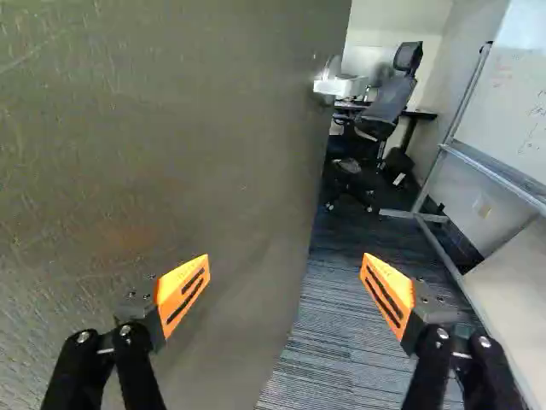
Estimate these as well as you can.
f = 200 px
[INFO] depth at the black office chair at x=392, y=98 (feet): 5.0
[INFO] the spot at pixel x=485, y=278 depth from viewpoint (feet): 3.5
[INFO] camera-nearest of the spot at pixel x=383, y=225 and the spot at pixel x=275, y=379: spot at pixel x=275, y=379
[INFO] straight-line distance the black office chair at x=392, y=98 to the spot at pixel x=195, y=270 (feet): 6.2
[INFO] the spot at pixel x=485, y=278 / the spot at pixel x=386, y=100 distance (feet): 4.5
